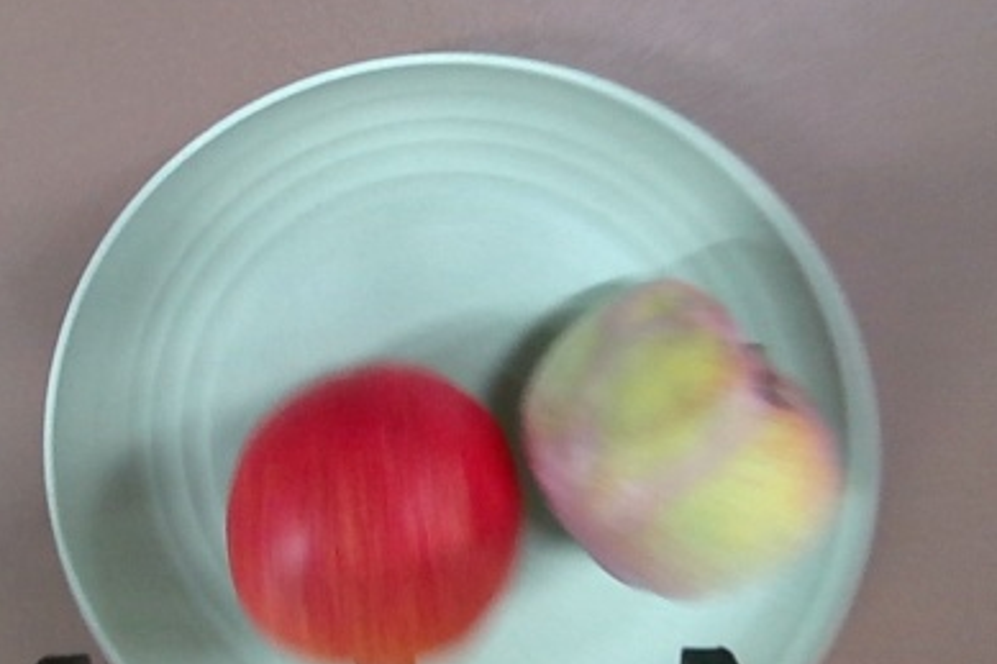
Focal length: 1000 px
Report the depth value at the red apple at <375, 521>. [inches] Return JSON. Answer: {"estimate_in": 8.8}
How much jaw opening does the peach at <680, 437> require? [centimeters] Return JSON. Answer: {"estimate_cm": 7.3}
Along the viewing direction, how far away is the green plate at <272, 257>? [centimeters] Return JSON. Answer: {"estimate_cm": 27.8}
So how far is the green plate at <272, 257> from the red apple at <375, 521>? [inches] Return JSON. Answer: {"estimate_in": 3.5}
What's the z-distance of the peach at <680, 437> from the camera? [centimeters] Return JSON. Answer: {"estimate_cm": 21.5}
